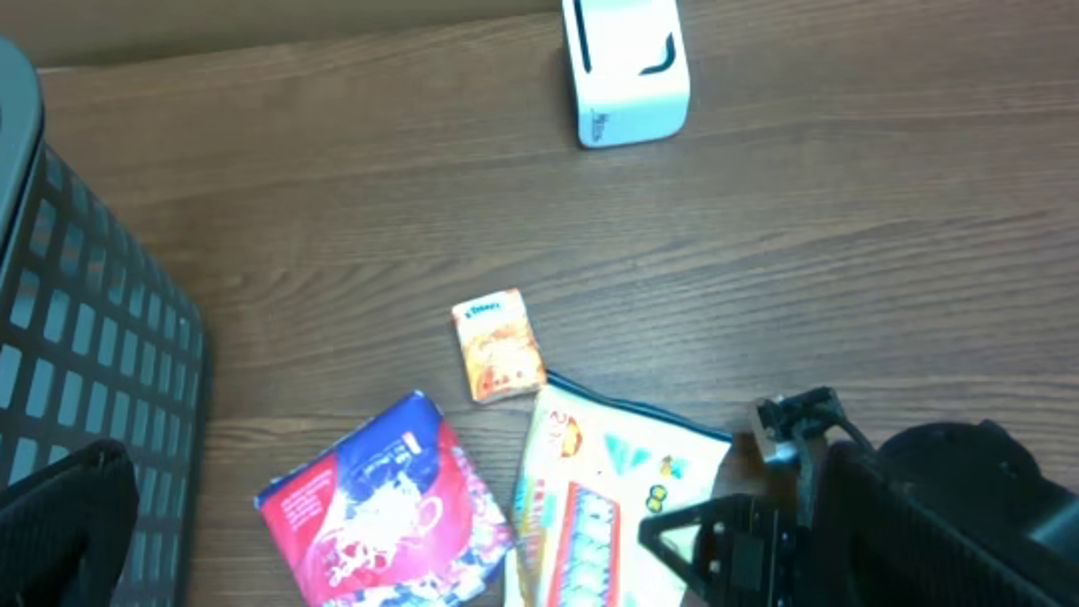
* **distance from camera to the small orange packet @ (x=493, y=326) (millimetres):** 474
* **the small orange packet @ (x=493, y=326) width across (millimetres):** 52
